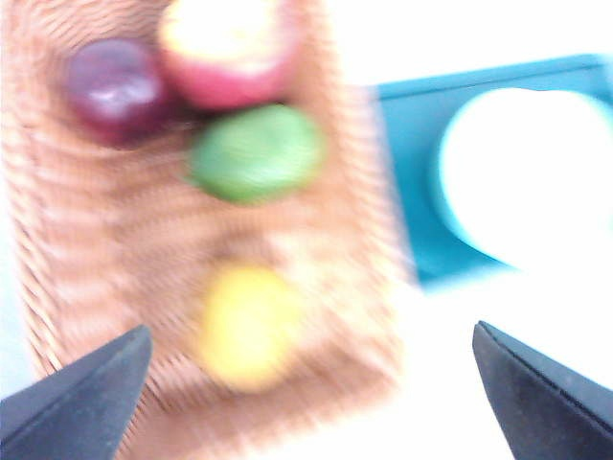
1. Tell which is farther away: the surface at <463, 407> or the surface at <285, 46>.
surface at <463, 407>
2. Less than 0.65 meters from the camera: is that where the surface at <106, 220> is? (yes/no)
yes
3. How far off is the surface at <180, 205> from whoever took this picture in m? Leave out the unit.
0.29
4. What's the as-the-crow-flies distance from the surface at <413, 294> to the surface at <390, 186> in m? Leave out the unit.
0.08
